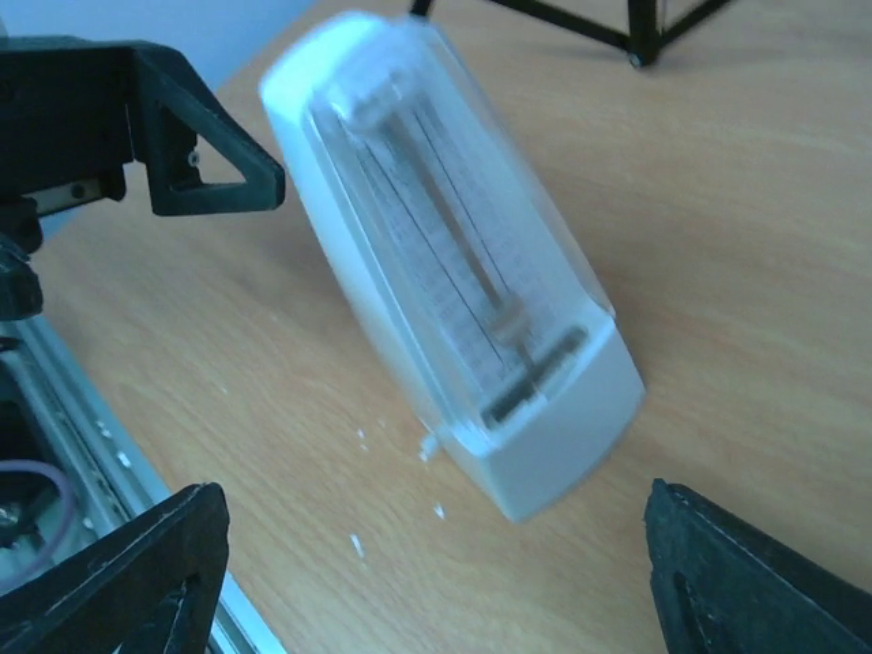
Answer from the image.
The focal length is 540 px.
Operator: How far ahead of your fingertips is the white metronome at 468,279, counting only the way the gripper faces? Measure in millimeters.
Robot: Looks like 94 millimeters.
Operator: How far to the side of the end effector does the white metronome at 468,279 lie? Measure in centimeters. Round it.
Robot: It's 1 centimeter to the right.
